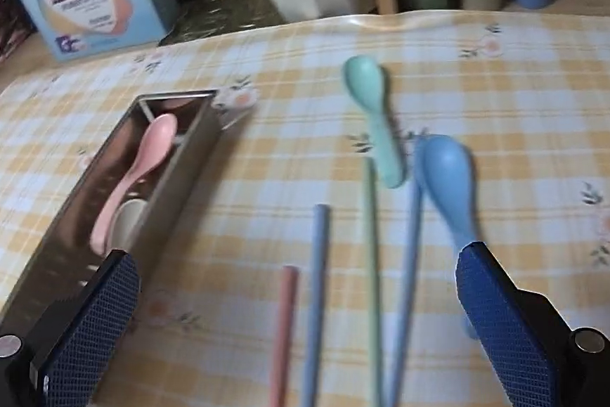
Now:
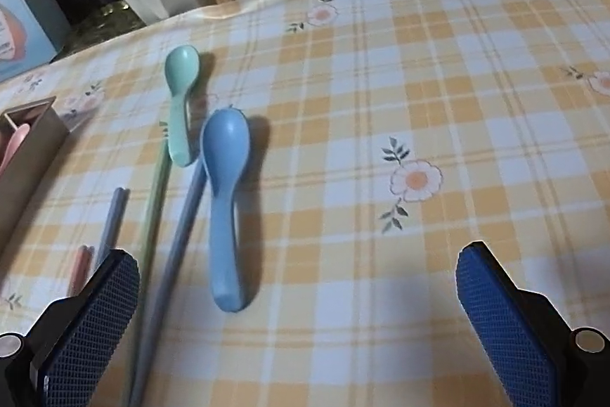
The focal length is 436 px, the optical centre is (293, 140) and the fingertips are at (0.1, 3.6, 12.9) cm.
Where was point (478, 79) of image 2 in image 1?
out of view
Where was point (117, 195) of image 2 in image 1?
[319, 211]
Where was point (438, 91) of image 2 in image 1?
out of view
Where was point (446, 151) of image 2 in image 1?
out of view
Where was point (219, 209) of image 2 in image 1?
[457, 238]
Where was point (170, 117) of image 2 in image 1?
[368, 133]
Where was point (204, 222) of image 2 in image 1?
[436, 249]
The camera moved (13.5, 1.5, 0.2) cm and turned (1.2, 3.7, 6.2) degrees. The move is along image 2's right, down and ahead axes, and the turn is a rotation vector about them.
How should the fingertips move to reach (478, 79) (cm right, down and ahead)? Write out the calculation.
In image 1: out of view, so can't triangulate
Depth ≈ 29.1 cm
Right of the camera ≈ 13.3 cm
Down from the camera ≈ -4.4 cm
From the fingertips = (right, down, depth) − fingertips = (13.3, -4.4, 29.1) − (0.1, 3.6, 12.9) = (13.2, -8.0, 16.2) cm
Between the fingers? no
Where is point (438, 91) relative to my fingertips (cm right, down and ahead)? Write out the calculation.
In image 1: out of view, so can't triangulate
Depth ≈ 29.4 cm
Right of the camera ≈ 10.2 cm
Down from the camera ≈ -3.5 cm
From the fingertips = (right, down, depth) − fingertips = (10.2, -3.5, 29.4) − (0.1, 3.6, 12.9) = (10.1, -7.1, 16.5) cm
Between the fingers? no
